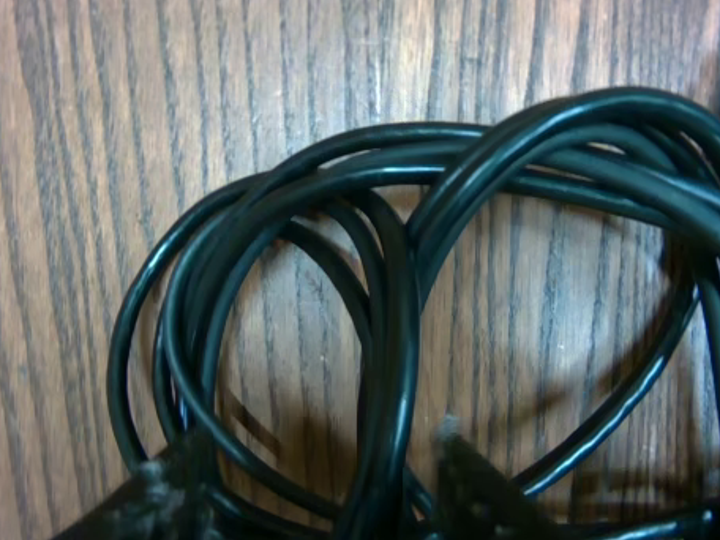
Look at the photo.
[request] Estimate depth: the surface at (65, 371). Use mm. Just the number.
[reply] 140
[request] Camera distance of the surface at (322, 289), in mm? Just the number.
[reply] 129
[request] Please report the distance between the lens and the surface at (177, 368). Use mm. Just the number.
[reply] 118
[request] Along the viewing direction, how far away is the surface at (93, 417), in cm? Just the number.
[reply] 14.0
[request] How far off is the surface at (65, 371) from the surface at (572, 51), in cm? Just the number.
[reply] 15.5
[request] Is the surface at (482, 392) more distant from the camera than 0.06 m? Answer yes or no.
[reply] Yes.
